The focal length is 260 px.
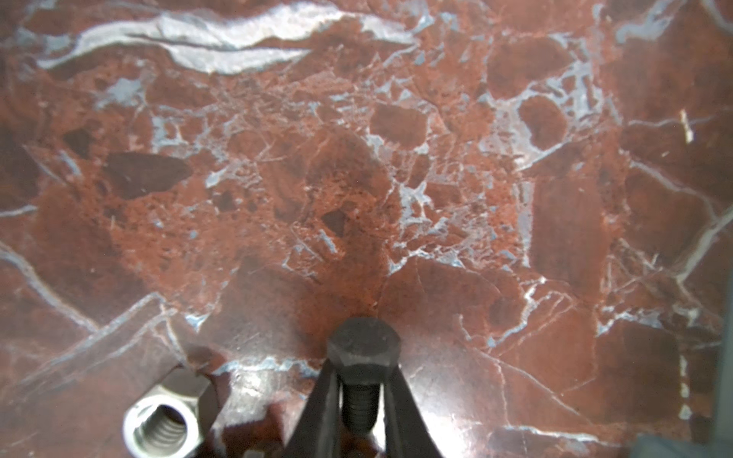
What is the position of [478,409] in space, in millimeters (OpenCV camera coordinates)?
(46, 68, 104)

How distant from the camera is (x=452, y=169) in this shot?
96 millimetres

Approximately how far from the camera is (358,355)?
79mm

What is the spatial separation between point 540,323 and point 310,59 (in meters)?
0.128

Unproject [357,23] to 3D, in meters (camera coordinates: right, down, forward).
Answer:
(-0.003, -0.067, 0.090)

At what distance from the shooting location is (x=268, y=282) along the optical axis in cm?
9.4

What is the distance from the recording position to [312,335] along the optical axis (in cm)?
9.7

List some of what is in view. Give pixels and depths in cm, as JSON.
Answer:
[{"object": "silver nut", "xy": [160, 424], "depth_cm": 9.1}, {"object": "black screw", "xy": [364, 348], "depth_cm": 8.1}]

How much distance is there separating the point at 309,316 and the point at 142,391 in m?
0.066

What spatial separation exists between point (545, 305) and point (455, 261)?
41 mm

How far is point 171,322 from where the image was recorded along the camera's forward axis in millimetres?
93

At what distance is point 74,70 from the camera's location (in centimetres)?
8.5

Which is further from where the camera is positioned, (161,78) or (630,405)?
(630,405)

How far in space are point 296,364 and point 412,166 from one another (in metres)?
0.082

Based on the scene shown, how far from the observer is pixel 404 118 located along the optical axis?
93 mm

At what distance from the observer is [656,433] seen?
0.361 feet
